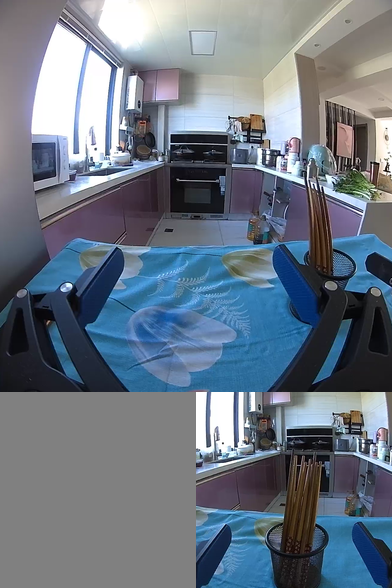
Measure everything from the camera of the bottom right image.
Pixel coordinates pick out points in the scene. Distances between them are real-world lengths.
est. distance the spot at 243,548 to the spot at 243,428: 2.404 metres
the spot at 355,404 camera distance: 2.456 metres
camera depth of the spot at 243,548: 0.311 metres
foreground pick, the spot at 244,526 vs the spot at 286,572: The spot at 286,572
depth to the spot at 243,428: 2.273 metres
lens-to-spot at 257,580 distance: 0.225 metres
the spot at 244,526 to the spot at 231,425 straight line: 2.336 metres
